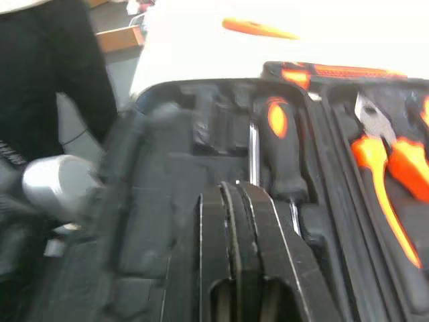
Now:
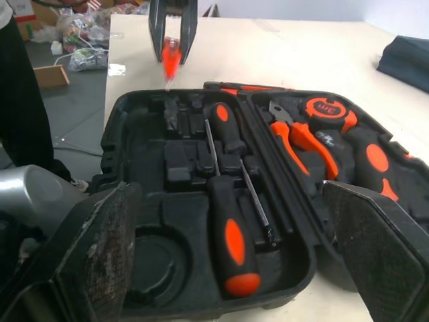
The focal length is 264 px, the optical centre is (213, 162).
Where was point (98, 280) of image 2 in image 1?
on the gripper
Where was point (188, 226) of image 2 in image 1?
out of view
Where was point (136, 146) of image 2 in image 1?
[150, 166]
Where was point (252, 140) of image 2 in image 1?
[319, 173]
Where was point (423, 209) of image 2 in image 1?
out of view
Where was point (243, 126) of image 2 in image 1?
[308, 144]
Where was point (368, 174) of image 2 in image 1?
out of view
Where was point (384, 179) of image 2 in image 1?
out of view
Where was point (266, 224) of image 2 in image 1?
out of view
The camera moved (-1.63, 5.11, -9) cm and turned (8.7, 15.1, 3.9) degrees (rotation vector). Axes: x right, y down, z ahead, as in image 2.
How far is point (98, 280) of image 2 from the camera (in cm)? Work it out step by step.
Same point in image 1: it moves with the camera, so can't triangulate
Estimated depth ≈ 6.1 cm
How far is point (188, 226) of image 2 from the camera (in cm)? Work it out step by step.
Same point in image 1: out of view, so can't triangulate
Estimated depth ≈ 18.4 cm
